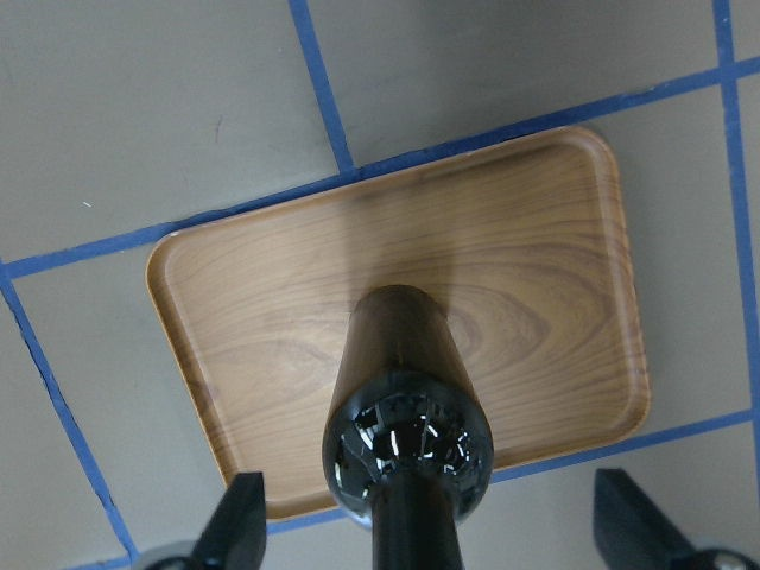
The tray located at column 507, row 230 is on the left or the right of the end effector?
right
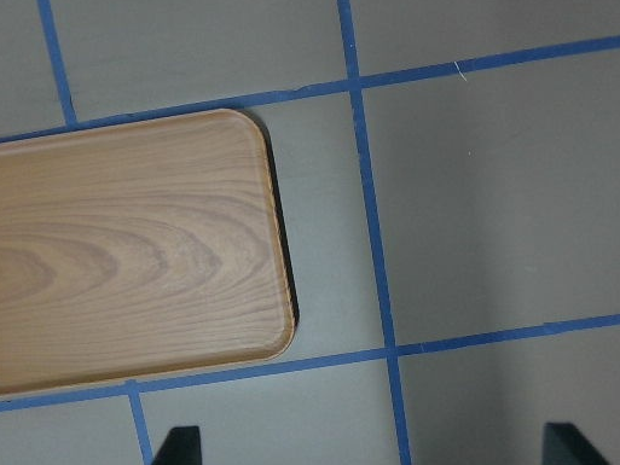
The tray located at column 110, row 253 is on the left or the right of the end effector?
left
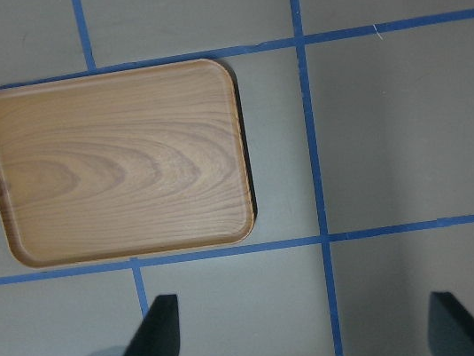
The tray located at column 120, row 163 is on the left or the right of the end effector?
left
